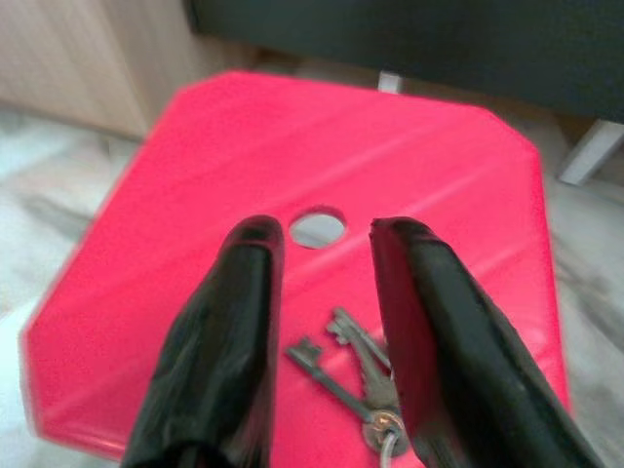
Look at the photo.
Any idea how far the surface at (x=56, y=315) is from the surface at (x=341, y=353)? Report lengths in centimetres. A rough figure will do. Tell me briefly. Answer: Measured point to point, the surface at (x=56, y=315) and the surface at (x=341, y=353) are 14 cm apart.
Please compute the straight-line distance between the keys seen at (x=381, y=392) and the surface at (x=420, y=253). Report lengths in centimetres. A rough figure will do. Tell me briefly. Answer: Straight-line distance, the keys seen at (x=381, y=392) to the surface at (x=420, y=253): 11 cm.
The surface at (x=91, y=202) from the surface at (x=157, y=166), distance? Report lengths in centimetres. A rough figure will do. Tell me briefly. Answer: The surface at (x=157, y=166) lies at a distance from the surface at (x=91, y=202) of about 65 cm.
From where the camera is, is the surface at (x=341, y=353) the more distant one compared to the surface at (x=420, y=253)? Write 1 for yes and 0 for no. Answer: 1
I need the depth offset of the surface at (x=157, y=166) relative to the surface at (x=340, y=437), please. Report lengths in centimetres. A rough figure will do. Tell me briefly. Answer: The front-to-back separation from the surface at (x=340, y=437) back to the surface at (x=157, y=166) is 9 cm.
